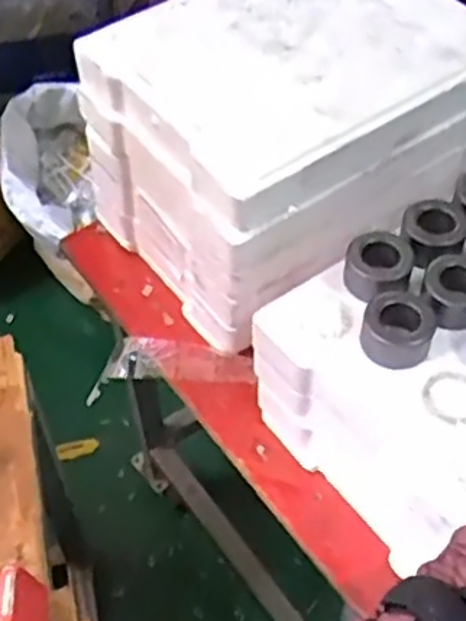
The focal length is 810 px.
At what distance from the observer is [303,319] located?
2.418ft

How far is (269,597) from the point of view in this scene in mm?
1193

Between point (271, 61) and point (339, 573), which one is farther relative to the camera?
point (271, 61)

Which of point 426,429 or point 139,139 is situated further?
point 139,139

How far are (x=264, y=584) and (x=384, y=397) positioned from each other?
602mm

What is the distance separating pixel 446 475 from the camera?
0.654 m

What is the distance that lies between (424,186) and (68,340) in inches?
41.31

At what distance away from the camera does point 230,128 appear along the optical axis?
75.5cm

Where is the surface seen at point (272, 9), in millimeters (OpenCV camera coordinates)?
(41, -311, 867)

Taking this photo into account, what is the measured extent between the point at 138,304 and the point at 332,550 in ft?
1.214

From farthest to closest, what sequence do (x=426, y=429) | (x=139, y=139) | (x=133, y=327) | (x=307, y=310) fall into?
(x=133, y=327) → (x=139, y=139) → (x=307, y=310) → (x=426, y=429)

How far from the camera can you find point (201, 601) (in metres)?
1.397

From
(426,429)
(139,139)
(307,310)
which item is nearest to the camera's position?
(426,429)

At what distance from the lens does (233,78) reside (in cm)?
80.1

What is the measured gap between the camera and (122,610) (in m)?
1.357

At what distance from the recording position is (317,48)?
0.833 m

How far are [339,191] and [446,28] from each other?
0.204 metres

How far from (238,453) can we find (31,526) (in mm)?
222

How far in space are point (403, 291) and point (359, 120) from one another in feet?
0.576

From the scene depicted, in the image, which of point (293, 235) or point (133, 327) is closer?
point (293, 235)

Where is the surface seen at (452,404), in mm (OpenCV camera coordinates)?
(185, 80, 683)

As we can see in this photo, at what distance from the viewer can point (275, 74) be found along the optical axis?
2.698 feet

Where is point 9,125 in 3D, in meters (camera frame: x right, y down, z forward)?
(-0.417, -0.344, 1.533)
